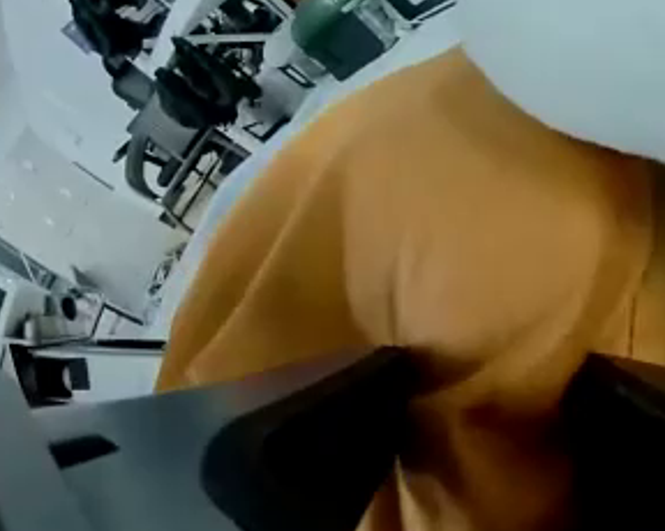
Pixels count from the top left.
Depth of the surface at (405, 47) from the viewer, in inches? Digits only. 29
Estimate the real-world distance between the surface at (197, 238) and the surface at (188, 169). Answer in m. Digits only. 0.40
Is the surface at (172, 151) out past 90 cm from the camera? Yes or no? yes
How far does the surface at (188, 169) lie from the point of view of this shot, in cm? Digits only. 125
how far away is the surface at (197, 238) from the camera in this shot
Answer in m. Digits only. 0.98
